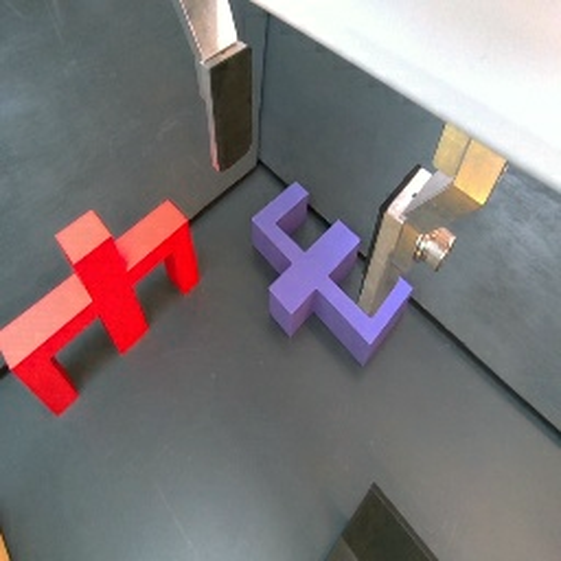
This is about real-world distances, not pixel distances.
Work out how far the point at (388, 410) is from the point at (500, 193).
Roughly 17.7 centimeters.

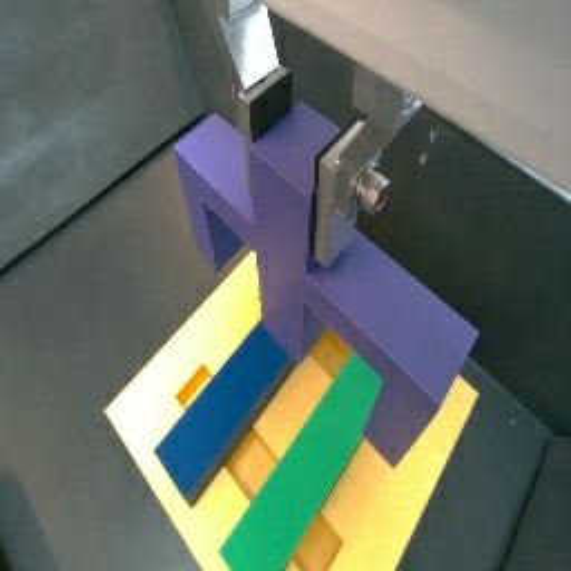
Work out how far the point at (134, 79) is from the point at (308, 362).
Roughly 39.1 centimeters.

